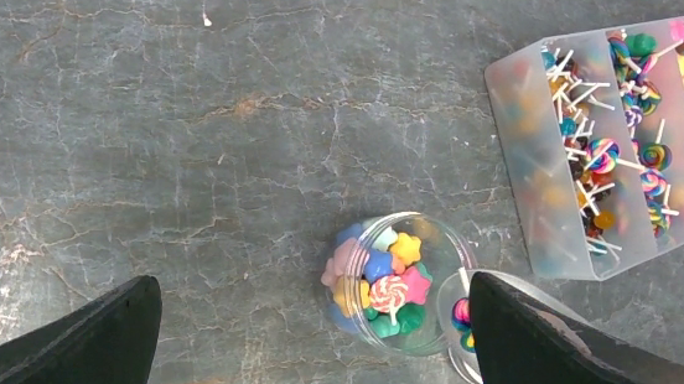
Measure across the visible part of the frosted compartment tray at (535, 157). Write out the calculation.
Physical span ≈ 17.3 cm
Edges: (630, 25), (683, 243)
Apparent span = √((683 - 630)² + (243 - 25)²) = 224 px
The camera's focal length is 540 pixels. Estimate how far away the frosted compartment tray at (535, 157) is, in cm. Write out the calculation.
Distance = focal length · physical span / apparent span = 540 · 17.3 / 224 = 41.7 cm
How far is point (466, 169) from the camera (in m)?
0.397
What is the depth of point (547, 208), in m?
0.385
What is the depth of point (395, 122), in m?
0.375
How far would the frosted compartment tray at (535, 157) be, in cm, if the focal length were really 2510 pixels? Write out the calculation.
Distance = focal length · physical span / apparent span = 2510 · 17.3 / 224 = 193.9 cm
